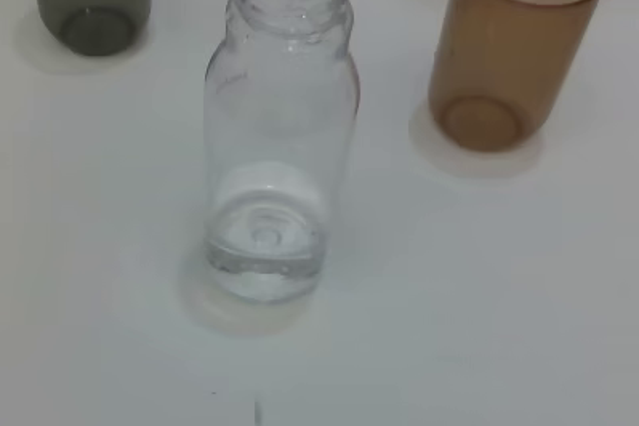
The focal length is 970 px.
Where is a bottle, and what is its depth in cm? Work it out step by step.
Location: (284, 84)
Opposite edges: (205, 119), (354, 119)
Apparent span = 354 - 205 = 149 px
Actual span ≈ 5.8 cm
Depth = focal length × actual span / apparent span = 970 × 5.8 / 149 = 37.8 cm
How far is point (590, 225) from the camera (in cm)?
47.8
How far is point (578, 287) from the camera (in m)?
0.45
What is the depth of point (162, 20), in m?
0.57
